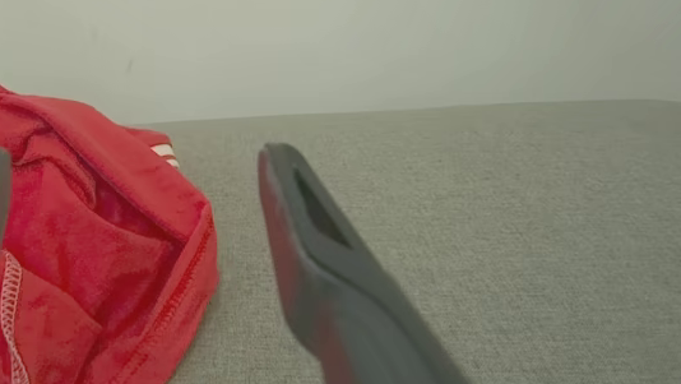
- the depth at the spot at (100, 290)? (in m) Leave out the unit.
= 0.245
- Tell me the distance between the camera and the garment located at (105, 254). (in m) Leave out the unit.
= 0.246
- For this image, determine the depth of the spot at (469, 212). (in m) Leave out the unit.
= 0.376
